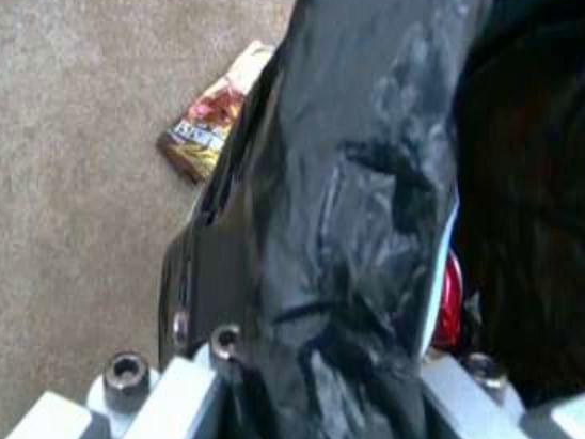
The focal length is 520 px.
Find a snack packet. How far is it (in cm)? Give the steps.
Pixel: (206, 126)
Opposite edges: (179, 170), (237, 56)
Apparent size = sqrt((237 - 179)**2 + (170 - 56)**2) = 128 px
Real size ~ 14.0 cm
Depth = focal length * real size / apparent size = 520 * 14.0 / 128 = 56.9 cm
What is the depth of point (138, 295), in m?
0.518
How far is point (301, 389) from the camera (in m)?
0.074
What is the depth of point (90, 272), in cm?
51.0
